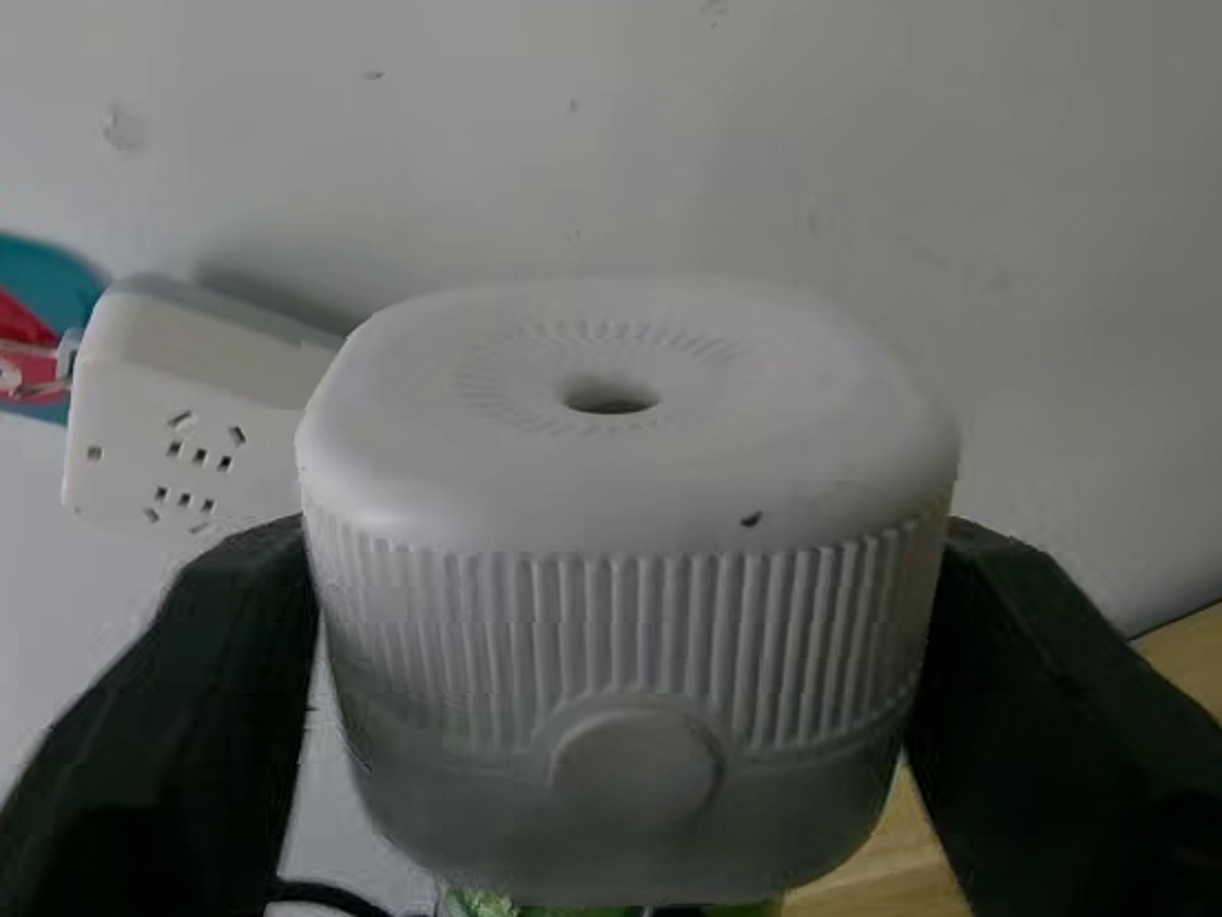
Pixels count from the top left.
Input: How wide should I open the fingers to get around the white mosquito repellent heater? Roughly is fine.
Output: About 0.05 meters across.
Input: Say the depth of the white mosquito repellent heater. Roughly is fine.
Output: 0.06 meters, roughly.
